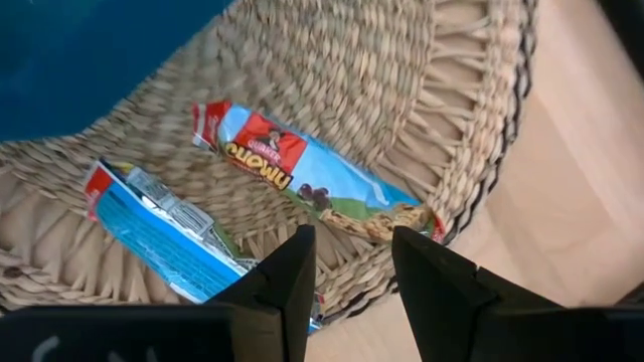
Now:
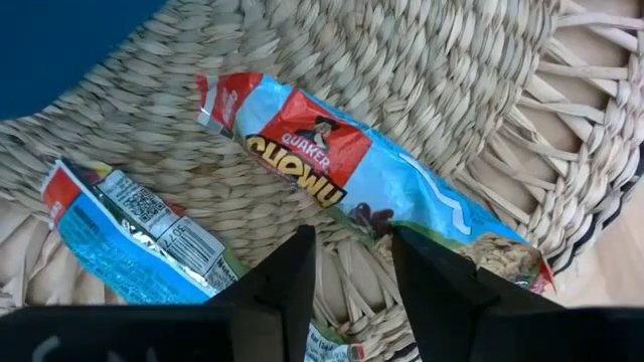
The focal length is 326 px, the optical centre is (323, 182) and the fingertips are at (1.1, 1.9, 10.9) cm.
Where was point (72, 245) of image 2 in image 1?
[106, 220]
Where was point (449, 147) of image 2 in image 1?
[370, 141]
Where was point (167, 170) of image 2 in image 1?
[170, 169]
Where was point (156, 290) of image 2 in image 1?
[166, 246]
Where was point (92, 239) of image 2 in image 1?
[121, 213]
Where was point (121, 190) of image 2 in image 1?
[140, 179]
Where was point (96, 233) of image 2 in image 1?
[124, 208]
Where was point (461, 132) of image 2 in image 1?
[377, 130]
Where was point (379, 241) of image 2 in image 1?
[322, 213]
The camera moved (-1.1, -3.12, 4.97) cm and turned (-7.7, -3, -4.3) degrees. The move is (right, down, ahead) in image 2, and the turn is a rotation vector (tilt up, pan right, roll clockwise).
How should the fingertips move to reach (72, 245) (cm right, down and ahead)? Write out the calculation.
Match in image 1: (106, 220)
Lens distortion: small
Corrected for the turn = (106, 220) rotated by (7.7, 3, 4.3) degrees = (130, 160)
Parallax in y = 160 - 245 = -85 px
Pixels from centre = 160 - 182 = -22 px
Depth = (focal length · move down - pixels from centre · move ahead) / parallax = (326 · (-3.12) - (-22) · 4.97) / (-85) = (-1017.12 - (-109.34)) / (-85) = -907.78 / (-85) = 10.7 cm
Right of the camera = (x - centre x) · depth / focal length = (72 - 323) · 10.7 / 326 = -8.2 cm
Down from the camera = (y - centre y) · depth / focal length = (245 - 182) · 10.7 / 326 = 2.1 cm
Offset = (right, down, depth) - fingertips = (-8.2, 2.1, 10.7) - (1.1, 1.9, 10.9) = (-9.3, 0.2, -0.2) cm
Between the fingers? no
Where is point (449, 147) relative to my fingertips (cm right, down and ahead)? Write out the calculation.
Match in image 1: (370, 141)
Lens distortion: small
Corrected for the turn = (370, 141) rotated by (7.7, 3, 4.3) degrees = (394, 99)
Parallax in x = 394 - 449 = -55 px
Pixels from centre = 394 - 323 = 71 px
Depth = (focal length · move right - pixels from centre · move ahead) / parallax = (326 · (-1.1) - 71 · 4.97) / (-55) = (-358.6 - 352.87) / (-55) = -711.47 / (-55) = 12.9 cm
Right of the camera = (x - centre x) · depth / focal length = (449 - 323) · 12.9 / 326 = 5.0 cm
Down from the camera = (y - centre y) · depth / focal length = (147 - 182) · 12.9 / 326 = -1.4 cm
Offset = (right, down, depth) - fingertips = (5.0, -1.4, 12.9) - (1.1, 1.9, 10.9) = (3.9, -3.3, 2.0) cm
Between the fingers? no
